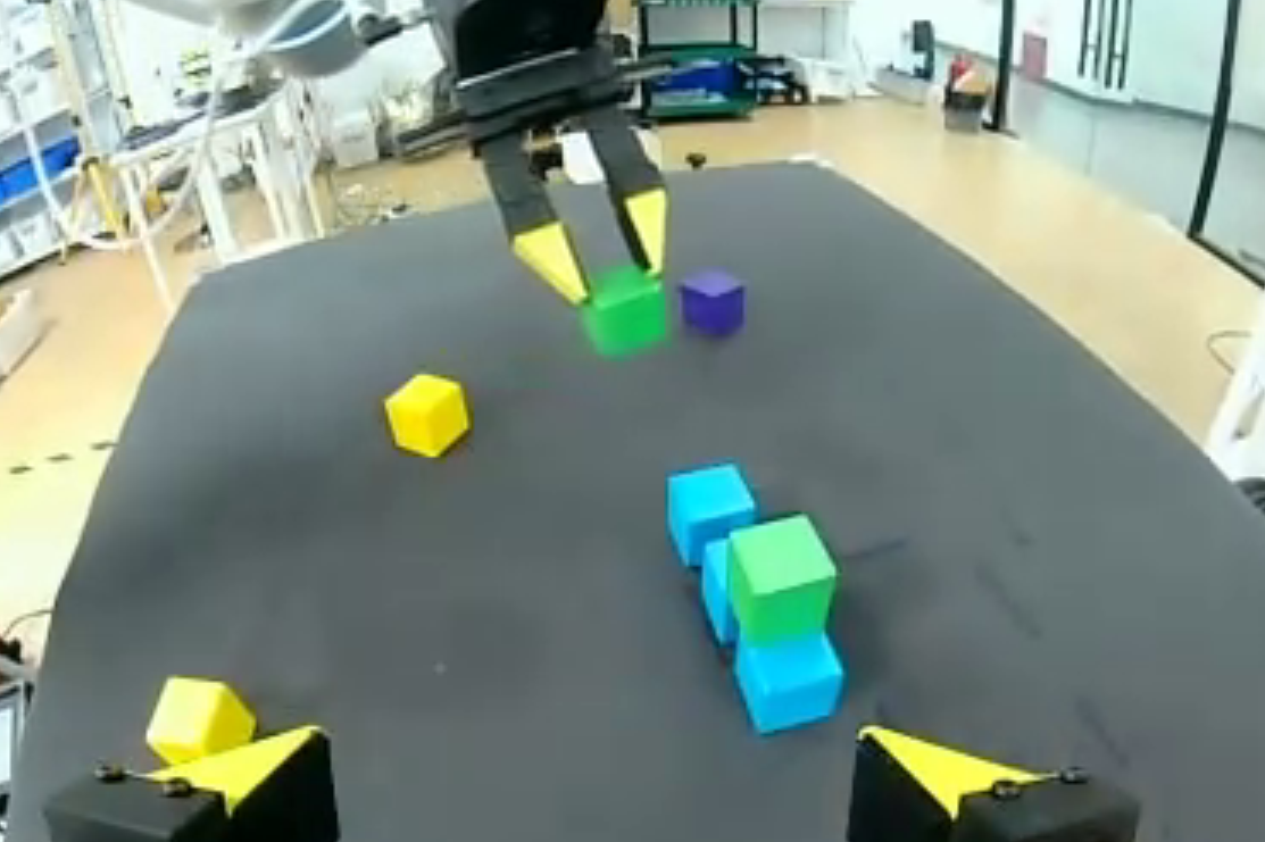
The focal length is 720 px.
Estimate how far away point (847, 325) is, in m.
0.459
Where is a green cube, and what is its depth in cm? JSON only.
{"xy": [782, 577], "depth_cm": 22.8}
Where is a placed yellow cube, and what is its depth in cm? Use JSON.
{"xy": [199, 717], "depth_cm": 22.6}
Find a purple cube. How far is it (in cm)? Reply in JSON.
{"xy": [714, 298], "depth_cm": 43.7}
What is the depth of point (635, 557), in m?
0.320
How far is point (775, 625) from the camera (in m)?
0.237
